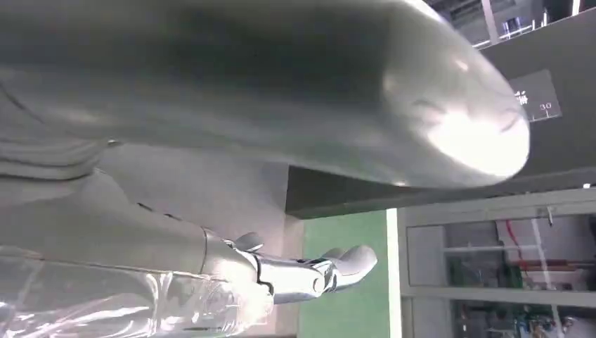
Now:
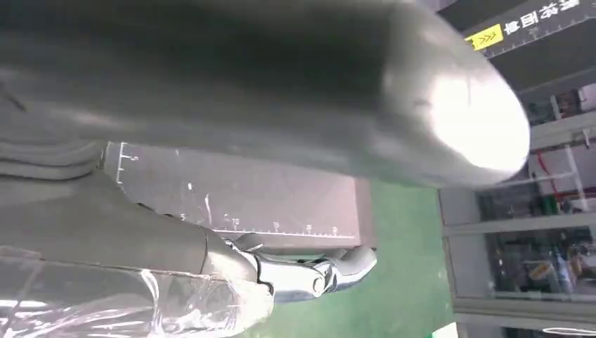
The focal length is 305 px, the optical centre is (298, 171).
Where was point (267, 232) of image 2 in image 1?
hidden
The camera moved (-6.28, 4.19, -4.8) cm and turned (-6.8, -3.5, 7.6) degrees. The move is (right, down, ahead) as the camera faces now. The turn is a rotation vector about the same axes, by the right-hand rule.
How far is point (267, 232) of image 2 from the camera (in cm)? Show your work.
Match in image 1: hidden, so can't triangulate
Depth by eye ≈ 28.9 cm
